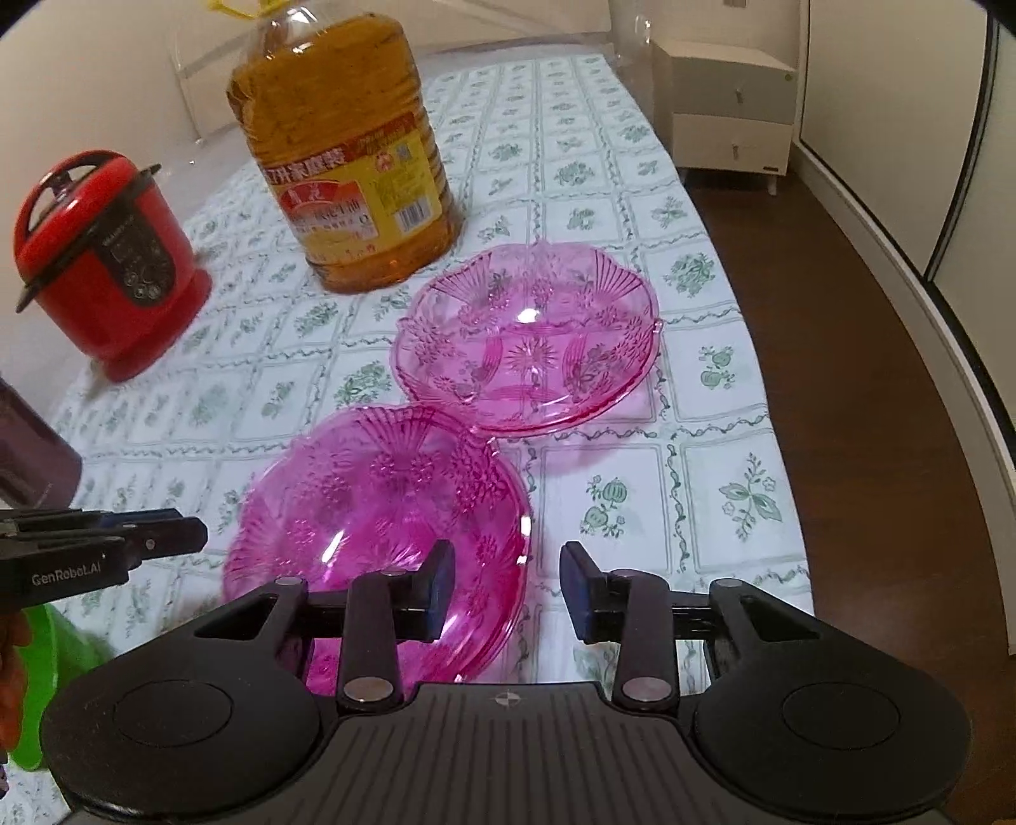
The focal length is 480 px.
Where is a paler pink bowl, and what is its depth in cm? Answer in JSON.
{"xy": [526, 343], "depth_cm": 35.3}
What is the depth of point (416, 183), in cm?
38.6
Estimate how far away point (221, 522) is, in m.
0.309
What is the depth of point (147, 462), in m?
0.367
